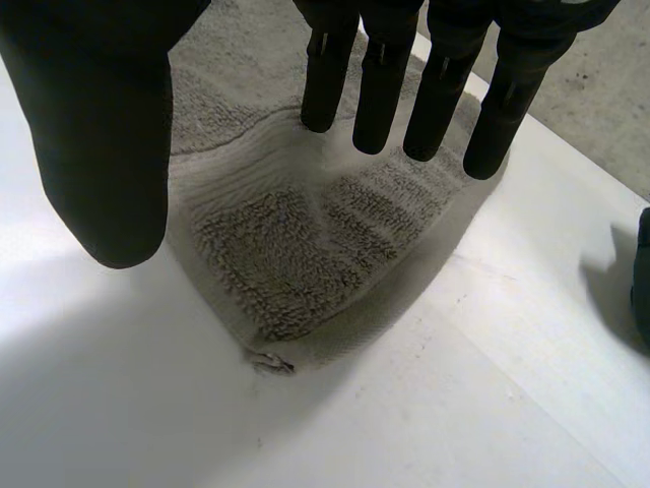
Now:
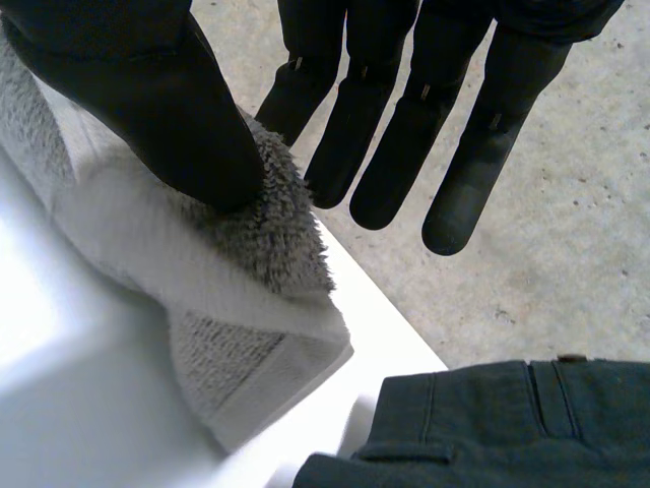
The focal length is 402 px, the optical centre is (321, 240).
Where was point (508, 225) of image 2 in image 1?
out of view
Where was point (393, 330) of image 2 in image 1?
[608, 189]
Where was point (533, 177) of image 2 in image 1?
out of view
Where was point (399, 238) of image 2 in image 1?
[604, 97]
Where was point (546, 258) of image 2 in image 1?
out of view
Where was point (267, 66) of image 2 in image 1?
out of view
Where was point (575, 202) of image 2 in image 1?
out of view
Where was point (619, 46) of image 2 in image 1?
out of view
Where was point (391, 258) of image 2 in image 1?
[595, 120]
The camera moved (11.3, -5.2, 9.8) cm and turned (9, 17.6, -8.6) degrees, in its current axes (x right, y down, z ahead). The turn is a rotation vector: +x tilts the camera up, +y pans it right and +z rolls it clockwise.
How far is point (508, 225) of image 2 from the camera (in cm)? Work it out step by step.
Same point in image 1: out of view, so can't triangulate
Estimated depth ≈ 50.7 cm
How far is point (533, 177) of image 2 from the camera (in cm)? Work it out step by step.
Same point in image 1: out of view, so can't triangulate
Estimated depth ≈ 48.7 cm
